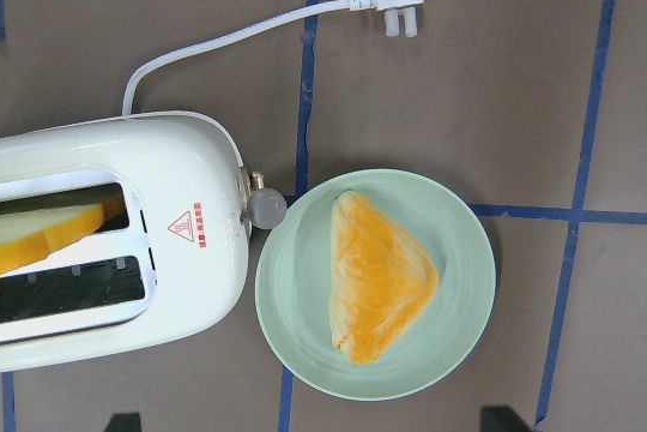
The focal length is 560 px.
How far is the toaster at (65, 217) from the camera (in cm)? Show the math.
Actual size ≈ 13.1 cm
Endpoints: (51, 129), (89, 356)
Size in the image = √((89 - 51)² + (356 - 129)²) = 230 px
Depth = focal length × actual size / size in the image = 560 × 13.1 / 230 = 31.9 cm
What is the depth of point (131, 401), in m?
0.497
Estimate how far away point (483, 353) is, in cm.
49.8
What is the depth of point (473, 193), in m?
0.468
